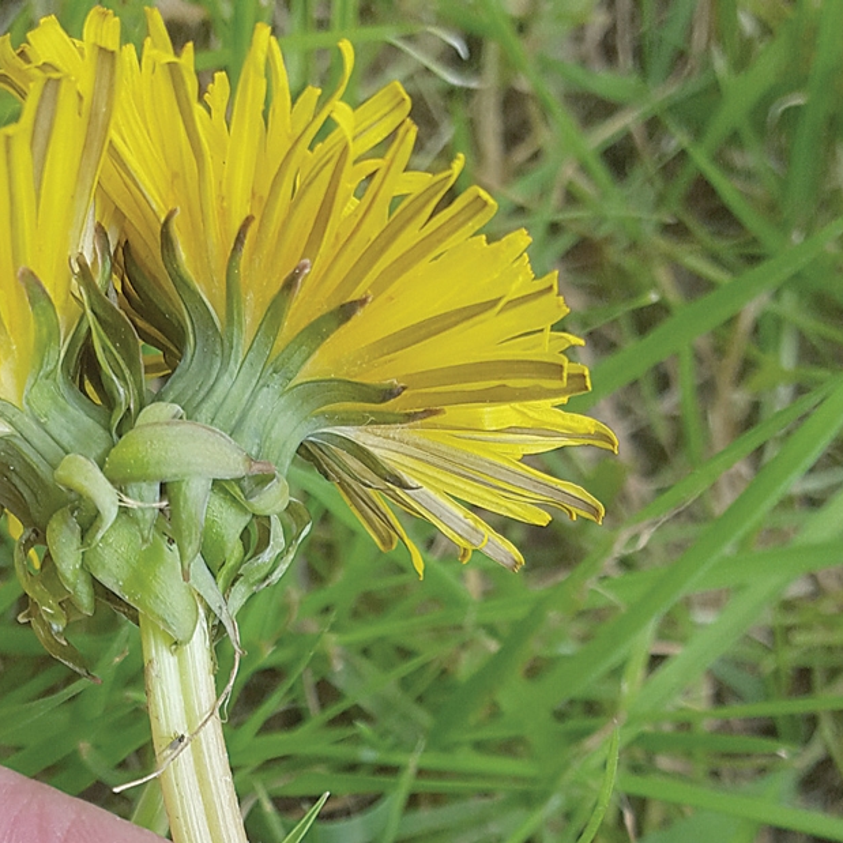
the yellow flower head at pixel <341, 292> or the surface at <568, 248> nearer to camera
yellow flower head at pixel <341, 292>
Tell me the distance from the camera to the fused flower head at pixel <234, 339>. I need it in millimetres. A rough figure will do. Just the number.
82
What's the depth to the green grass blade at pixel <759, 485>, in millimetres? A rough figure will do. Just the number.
111
